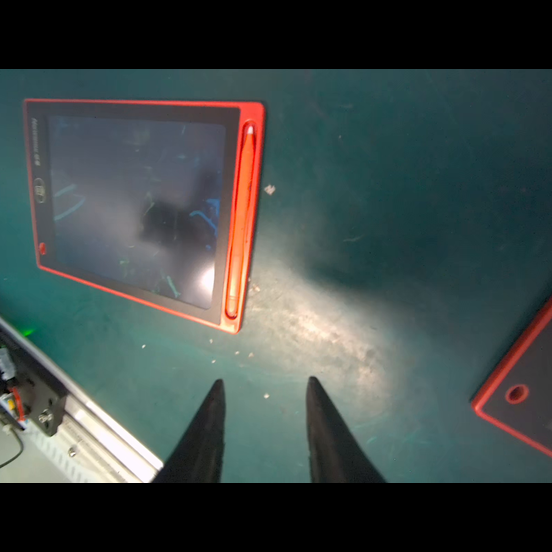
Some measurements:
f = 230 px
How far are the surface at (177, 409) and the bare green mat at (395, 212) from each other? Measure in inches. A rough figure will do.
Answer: roughly 9 inches
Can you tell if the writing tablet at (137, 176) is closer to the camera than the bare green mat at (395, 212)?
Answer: no
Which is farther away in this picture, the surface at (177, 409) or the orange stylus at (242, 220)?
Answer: the surface at (177, 409)
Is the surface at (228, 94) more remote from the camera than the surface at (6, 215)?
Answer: no
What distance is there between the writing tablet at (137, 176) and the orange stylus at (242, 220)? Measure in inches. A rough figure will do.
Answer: roughly 4 inches
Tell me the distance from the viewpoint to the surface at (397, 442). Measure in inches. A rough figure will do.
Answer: roughly 6 inches
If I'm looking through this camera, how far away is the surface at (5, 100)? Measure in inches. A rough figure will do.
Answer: roughly 8 inches
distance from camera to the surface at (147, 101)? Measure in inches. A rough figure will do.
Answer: roughly 6 inches
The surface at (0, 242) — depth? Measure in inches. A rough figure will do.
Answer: roughly 9 inches
